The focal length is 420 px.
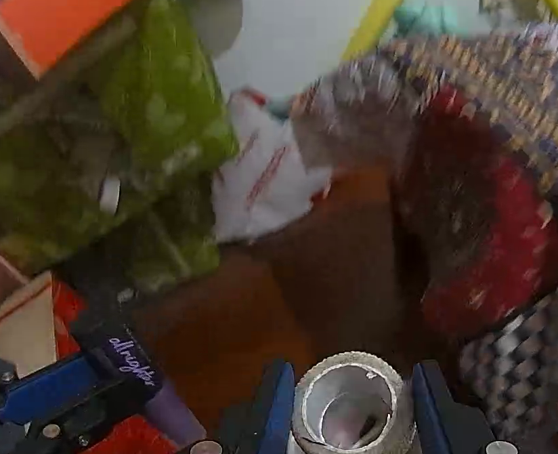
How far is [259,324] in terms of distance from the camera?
0.82 meters

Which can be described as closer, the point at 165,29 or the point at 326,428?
the point at 326,428

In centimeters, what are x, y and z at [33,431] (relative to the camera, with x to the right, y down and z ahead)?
(-8.9, 6.6, 11.4)

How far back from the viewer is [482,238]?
303 millimetres

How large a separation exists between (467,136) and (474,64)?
0.400ft

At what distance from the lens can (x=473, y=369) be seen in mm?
332

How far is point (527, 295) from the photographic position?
10.83 inches

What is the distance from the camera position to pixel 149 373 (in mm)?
161

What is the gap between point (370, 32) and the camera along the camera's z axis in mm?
960

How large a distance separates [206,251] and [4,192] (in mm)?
463

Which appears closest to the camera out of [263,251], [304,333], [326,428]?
[326,428]

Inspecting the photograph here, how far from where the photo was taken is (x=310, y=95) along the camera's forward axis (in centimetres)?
50.7

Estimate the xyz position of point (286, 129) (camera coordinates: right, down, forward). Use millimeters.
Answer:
(12, -195, 825)

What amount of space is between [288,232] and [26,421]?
31.86 inches

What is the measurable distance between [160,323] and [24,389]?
774mm

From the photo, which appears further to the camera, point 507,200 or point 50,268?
point 50,268

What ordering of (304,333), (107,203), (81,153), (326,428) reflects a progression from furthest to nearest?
(304,333) > (107,203) > (81,153) > (326,428)

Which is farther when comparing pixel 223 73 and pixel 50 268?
pixel 223 73

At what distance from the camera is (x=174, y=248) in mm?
836

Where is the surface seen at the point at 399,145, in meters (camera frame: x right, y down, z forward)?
(0.125, -0.088, 0.424)

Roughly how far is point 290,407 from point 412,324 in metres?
0.68

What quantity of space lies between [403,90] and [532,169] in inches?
6.61

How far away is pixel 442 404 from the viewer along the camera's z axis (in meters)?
0.09
